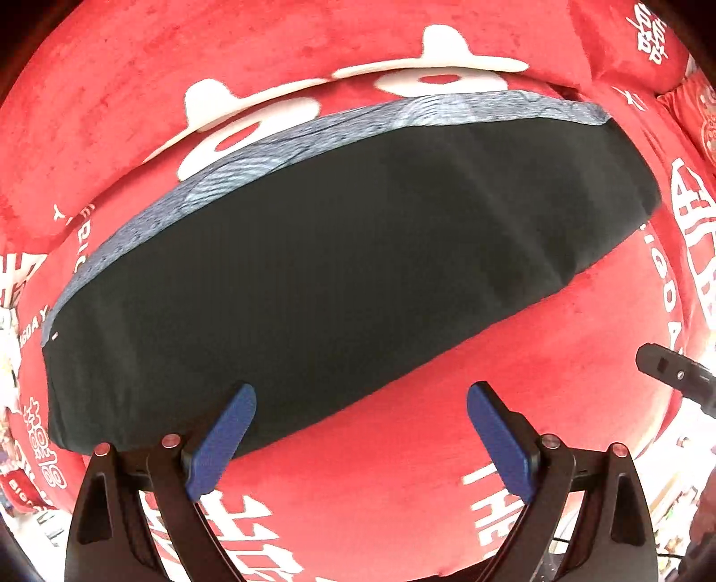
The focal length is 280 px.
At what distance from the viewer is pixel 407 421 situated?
18.3cm

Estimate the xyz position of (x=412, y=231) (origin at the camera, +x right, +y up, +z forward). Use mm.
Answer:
(38, 52, 191)

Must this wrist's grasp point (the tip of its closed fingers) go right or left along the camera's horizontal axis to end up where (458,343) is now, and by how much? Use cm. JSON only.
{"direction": "right", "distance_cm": 7.0}

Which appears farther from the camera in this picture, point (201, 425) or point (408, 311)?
point (408, 311)

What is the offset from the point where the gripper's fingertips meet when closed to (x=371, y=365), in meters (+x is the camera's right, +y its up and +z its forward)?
(0.008, -0.006, 0.052)

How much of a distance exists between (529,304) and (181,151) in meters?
0.354

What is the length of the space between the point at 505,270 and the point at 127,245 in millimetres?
335

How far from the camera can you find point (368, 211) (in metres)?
0.193

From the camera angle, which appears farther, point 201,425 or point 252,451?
point 252,451

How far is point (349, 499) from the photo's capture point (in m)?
0.176

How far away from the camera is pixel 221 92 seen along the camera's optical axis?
162 millimetres

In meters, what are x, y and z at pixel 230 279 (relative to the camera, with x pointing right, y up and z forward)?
(-0.096, 0.018, 0.191)

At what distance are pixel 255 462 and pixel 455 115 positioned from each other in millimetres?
345

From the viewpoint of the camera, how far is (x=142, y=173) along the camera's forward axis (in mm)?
208

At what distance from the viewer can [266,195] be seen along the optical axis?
196 millimetres

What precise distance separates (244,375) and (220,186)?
154 millimetres

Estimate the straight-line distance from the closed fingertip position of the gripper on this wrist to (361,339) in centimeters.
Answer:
5.5

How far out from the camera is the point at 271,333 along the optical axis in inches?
7.31

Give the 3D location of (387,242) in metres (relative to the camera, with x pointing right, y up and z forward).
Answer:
(0.020, 0.043, 0.191)

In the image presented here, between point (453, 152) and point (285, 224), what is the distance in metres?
0.150

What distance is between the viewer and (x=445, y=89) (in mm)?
201

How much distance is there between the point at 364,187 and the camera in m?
0.196

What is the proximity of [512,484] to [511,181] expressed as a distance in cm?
22.3

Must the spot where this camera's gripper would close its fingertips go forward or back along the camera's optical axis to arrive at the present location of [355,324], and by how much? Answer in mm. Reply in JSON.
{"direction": "forward", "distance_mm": 55}
